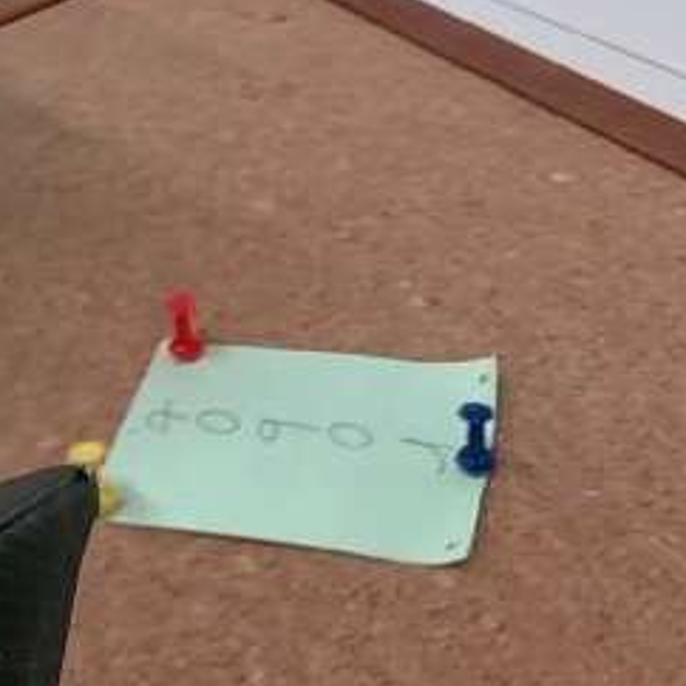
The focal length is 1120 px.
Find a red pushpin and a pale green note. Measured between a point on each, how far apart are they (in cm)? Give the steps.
Red pushpin: pixel (185, 338), depth ~ 24.4 cm
Pale green note: pixel (284, 446), depth ~ 22.5 cm
Difference across the image ~ 3.2 cm
Depth difference = 24.4 - 22.5 = 1.9 cm
Total distance = sqrt(difference across the image**2 + depth difference**2) = sqrt(3.2**2 + 1.9**2) = 3.7 cm
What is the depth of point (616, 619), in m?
0.191
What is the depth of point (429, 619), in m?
0.195
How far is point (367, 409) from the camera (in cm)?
23.0
